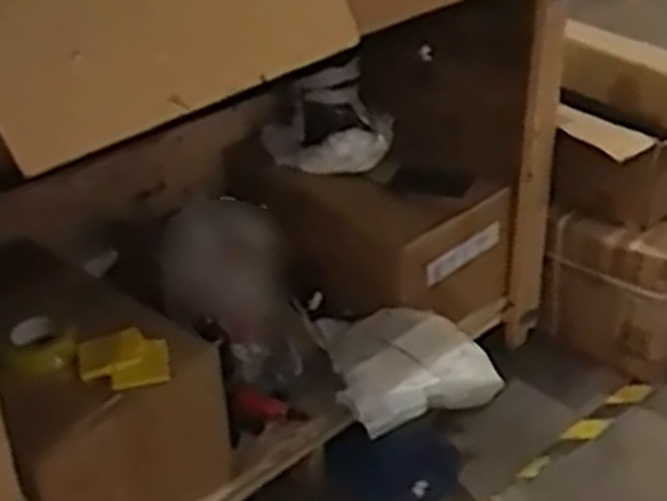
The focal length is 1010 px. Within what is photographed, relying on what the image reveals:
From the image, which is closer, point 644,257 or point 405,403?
point 405,403

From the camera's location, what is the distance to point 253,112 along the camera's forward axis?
7.114 ft

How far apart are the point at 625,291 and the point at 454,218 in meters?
0.477

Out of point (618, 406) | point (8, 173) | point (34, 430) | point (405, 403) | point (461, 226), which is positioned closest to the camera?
point (8, 173)

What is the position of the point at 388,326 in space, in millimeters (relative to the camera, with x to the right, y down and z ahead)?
(106, 147, 1969)

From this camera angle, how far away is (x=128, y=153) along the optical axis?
209.9 centimetres

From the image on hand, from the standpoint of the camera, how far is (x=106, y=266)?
6.917ft

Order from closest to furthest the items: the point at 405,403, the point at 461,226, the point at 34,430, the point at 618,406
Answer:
the point at 34,430 < the point at 405,403 < the point at 461,226 < the point at 618,406

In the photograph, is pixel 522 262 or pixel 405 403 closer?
pixel 405 403

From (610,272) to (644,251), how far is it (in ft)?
0.477

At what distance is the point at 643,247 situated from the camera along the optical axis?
83.31 inches

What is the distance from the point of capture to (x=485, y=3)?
2.078 m

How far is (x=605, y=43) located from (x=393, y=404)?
107.3 cm

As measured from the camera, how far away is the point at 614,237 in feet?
7.237

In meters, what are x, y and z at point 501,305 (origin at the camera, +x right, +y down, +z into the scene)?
(0.376, 0.124, 2.266)

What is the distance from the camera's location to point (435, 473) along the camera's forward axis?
1927 millimetres

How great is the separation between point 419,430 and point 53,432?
763 mm

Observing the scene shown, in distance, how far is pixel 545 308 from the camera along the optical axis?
232.7 centimetres

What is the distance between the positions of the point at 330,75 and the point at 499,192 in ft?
1.469

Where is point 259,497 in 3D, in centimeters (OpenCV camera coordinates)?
(-13.8, 46.2, 188.6)

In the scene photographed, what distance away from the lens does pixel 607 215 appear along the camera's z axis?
223.2 centimetres

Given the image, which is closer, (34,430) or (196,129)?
(34,430)

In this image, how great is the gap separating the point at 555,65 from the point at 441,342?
61.2 centimetres
